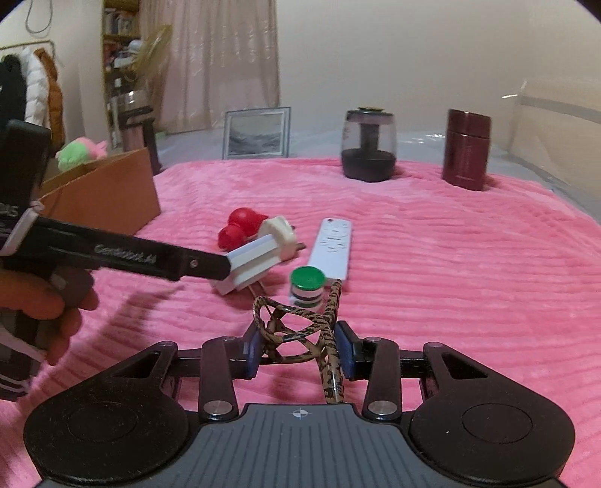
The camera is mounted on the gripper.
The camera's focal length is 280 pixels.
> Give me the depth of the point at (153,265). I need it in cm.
13.7 centimetres from the camera.
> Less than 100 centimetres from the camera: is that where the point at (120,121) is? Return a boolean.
true
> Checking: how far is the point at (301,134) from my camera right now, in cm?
Around 115.2 centimetres.
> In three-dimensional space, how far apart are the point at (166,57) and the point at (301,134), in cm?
Best guess: 141.8 centimetres.
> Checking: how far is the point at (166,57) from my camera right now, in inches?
It's 59.8 inches away.
